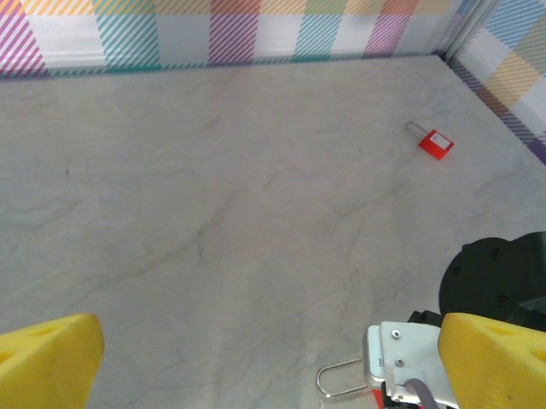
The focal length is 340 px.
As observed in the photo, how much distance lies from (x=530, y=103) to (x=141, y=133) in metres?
0.778

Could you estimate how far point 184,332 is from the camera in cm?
34.5

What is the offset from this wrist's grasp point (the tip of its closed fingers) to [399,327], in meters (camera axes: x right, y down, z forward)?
(0.096, 0.055, 0.153)

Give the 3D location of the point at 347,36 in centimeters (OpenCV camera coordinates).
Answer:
(16.4, -35.1, 68.7)

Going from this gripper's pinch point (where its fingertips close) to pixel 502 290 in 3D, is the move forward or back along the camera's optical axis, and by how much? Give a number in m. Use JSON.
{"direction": "forward", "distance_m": 0.074}

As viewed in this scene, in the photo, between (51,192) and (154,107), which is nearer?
(51,192)

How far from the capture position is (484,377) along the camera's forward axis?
0.250 ft

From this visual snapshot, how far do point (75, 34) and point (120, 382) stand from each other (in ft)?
1.611

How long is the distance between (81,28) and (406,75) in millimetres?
618

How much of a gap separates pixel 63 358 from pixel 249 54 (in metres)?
0.647

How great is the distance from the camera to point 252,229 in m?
0.430

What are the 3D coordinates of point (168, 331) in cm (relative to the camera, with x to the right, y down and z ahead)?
(-10.3, 12.9, 34.3)

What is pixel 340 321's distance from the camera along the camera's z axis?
0.383 metres

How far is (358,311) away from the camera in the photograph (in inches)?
15.49

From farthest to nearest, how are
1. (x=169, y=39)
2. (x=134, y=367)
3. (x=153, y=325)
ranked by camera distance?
(x=169, y=39) → (x=153, y=325) → (x=134, y=367)

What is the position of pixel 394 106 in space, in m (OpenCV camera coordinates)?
(0.243, -0.190, 0.640)

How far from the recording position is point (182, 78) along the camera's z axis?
571 mm

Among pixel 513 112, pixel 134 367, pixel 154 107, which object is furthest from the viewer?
pixel 513 112

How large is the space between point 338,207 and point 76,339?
0.421 m

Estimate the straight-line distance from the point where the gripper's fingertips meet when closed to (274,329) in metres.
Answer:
0.289

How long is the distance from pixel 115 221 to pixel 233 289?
0.535 feet

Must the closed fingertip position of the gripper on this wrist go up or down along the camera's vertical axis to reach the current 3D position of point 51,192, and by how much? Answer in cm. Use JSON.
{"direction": "up", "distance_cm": 5.1}

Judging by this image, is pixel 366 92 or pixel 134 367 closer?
pixel 134 367

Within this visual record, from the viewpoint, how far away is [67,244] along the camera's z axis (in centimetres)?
37.4

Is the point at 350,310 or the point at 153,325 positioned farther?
the point at 350,310

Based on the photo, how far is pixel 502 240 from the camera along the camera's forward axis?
7.00 inches

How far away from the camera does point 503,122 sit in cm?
75.6
